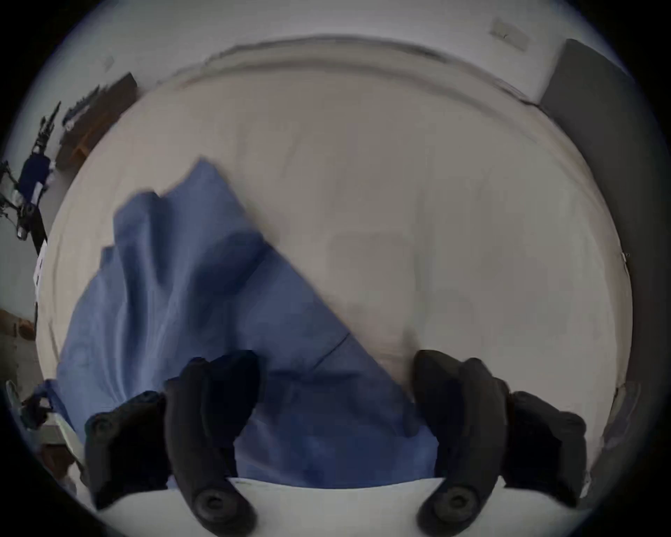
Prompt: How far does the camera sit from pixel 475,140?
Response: approx. 4.6 inches

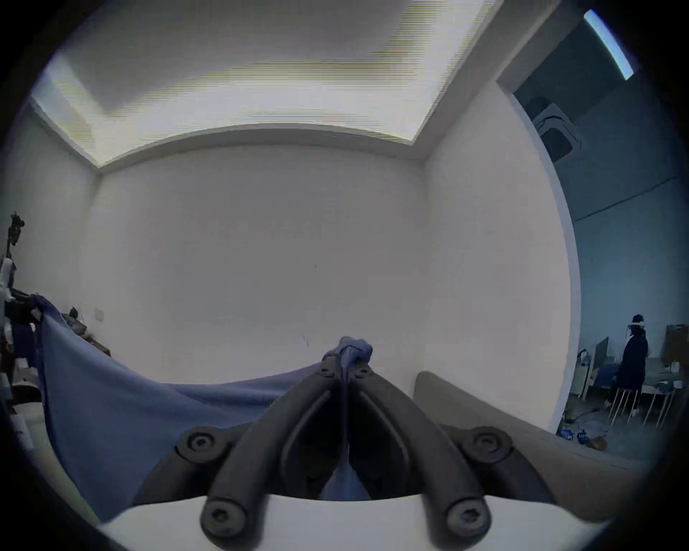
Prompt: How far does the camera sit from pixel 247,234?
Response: approx. 42.1 inches

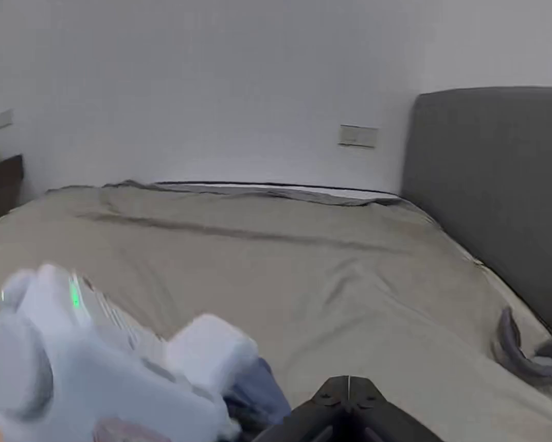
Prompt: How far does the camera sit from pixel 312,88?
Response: approx. 50.6 inches

